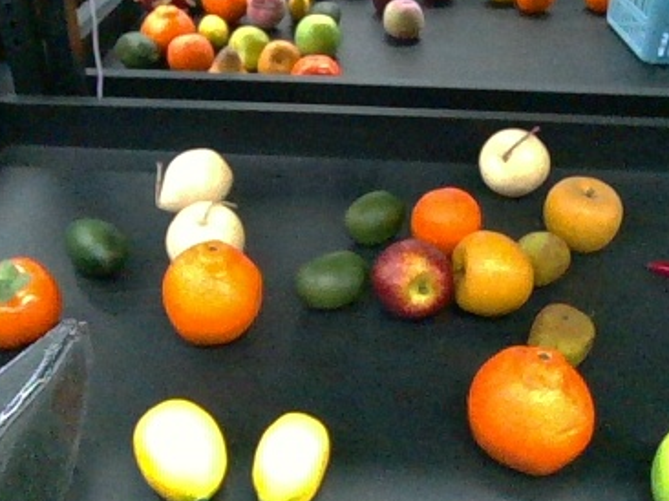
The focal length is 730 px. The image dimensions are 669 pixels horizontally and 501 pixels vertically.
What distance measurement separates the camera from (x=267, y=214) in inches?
36.05

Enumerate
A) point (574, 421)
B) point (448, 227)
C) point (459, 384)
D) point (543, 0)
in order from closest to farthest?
point (574, 421) < point (459, 384) < point (448, 227) < point (543, 0)

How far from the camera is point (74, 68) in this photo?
3.403 ft

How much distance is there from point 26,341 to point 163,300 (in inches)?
5.28

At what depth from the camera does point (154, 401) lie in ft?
2.190

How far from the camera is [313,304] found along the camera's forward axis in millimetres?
760

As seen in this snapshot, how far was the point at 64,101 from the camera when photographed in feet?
3.360

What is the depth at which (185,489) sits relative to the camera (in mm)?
557

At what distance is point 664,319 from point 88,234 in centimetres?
61.2

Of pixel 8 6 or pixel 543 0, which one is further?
pixel 543 0

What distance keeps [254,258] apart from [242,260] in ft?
0.435

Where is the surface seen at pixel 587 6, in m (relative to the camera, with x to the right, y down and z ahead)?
(0.579, -0.558, 1.625)

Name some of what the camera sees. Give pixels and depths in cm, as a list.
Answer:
- lemon (291,463): 56.7 cm

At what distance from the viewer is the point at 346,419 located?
0.653m

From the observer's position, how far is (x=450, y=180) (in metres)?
0.984

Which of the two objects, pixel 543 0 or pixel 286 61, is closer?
pixel 286 61

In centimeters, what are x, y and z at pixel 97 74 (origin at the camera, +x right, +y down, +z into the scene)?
(-36.3, -27.0, 108.9)

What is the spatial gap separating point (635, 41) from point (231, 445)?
118.9cm
